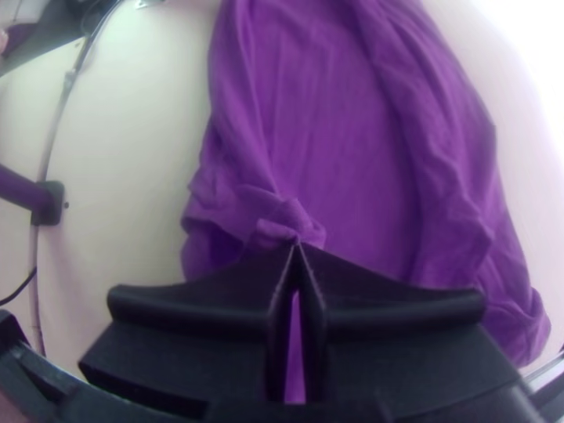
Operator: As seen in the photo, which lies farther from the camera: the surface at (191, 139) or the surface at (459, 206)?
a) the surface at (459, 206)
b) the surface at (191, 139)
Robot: b)
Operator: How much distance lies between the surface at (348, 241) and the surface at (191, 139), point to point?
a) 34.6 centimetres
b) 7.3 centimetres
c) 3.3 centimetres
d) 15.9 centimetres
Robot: d)
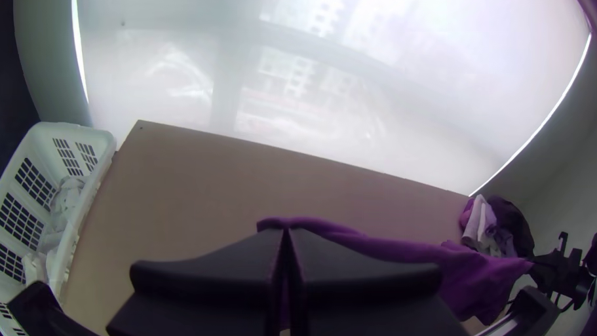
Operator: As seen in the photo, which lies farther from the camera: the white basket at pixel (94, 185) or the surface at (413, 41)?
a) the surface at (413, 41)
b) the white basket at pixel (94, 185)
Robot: a)
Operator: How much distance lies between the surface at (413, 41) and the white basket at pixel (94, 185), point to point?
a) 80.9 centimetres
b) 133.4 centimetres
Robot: a)
